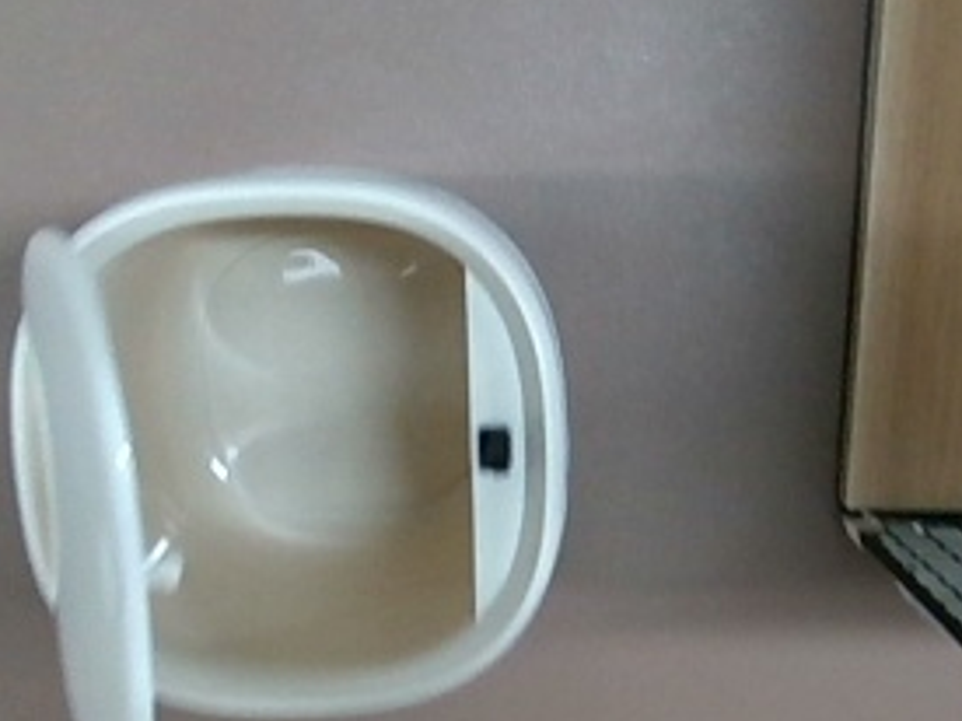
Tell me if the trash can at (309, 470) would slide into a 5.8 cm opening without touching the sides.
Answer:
No.
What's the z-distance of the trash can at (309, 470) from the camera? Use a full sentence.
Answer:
The trash can at (309, 470) is at a depth of 46.0 cm.
